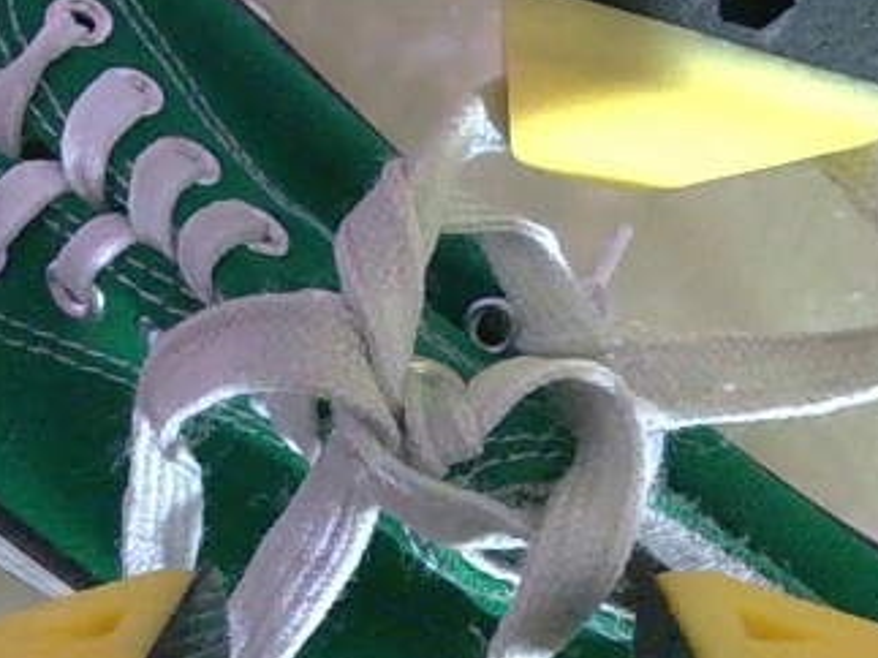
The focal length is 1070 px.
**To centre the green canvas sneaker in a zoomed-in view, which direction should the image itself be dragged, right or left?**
right

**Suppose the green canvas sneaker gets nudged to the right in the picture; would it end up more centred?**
yes

